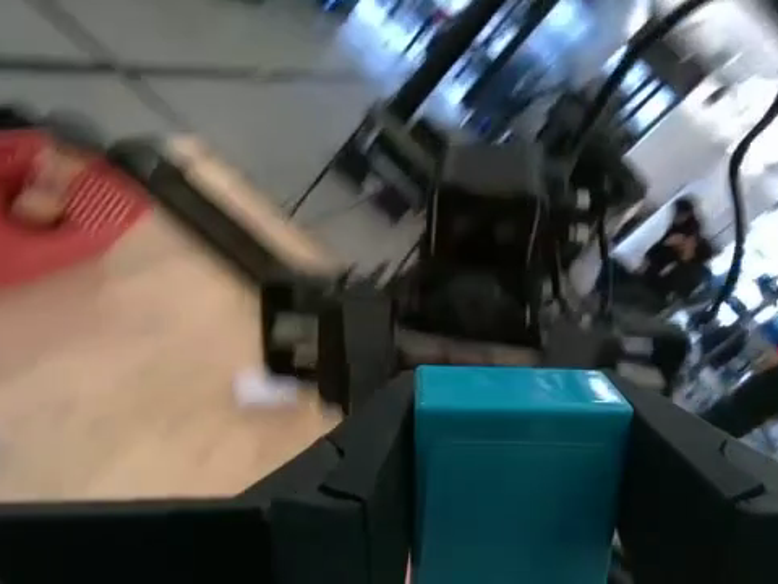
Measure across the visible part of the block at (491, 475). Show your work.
Physical span ≈ 3.4 cm
Opposite edges: (415, 475), (619, 475)
Apparent span = 619 − 415 = 204 px
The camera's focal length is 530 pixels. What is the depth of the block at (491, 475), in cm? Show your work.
Distance = focal length × physical span / apparent span = 530 × 3.4 / 204 = 8.8 cm
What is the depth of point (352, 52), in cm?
466.1
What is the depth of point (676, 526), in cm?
7.4
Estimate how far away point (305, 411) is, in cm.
54.3
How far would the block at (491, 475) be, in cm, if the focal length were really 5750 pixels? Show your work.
Distance = focal length × physical span / apparent span = 5750 × 3.4 / 204 = 95.8 cm
